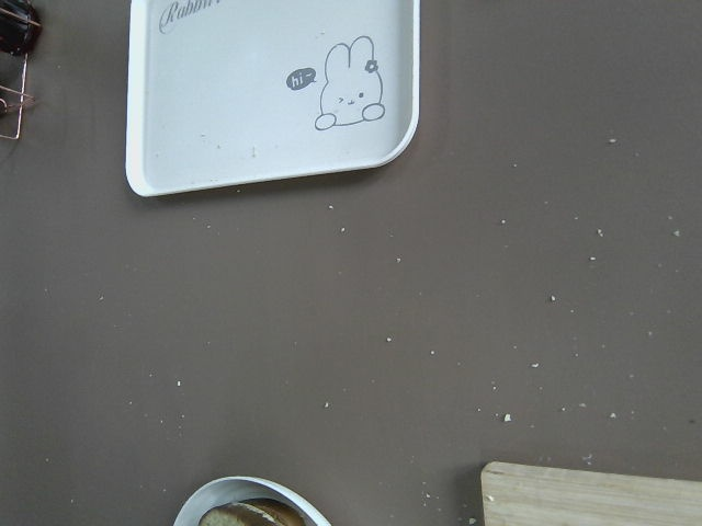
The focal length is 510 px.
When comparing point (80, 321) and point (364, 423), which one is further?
point (80, 321)

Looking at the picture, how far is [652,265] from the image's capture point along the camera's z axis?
0.876ft

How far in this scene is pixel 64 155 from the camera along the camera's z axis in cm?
57.9

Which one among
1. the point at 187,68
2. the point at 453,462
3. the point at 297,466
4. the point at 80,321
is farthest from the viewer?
the point at 80,321

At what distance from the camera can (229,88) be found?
17.25 inches

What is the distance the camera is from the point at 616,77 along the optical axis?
27.9 cm

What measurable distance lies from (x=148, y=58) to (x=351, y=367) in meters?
0.367

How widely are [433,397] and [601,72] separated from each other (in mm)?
217

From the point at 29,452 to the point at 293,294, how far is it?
44.0 cm

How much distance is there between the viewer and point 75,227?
1.843 ft

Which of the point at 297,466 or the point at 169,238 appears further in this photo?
the point at 169,238

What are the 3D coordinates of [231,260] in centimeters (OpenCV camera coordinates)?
(-10.2, -0.1, 43.1)

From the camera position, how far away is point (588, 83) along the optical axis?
28.7 cm

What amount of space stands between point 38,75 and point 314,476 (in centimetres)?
57.8

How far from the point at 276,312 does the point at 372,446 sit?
0.125 metres

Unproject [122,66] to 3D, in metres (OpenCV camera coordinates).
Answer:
(-0.239, -0.203, 0.526)

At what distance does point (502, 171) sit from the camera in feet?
1.020

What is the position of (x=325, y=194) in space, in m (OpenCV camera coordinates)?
(-0.020, -0.050, 0.382)

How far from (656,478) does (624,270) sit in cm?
10.7

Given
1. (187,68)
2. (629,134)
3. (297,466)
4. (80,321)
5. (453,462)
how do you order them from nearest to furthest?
1. (629,134)
2. (453,462)
3. (297,466)
4. (187,68)
5. (80,321)

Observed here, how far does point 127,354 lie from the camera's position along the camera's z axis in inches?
19.79

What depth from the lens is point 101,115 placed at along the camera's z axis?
0.543m

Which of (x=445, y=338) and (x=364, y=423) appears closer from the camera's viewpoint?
(x=445, y=338)
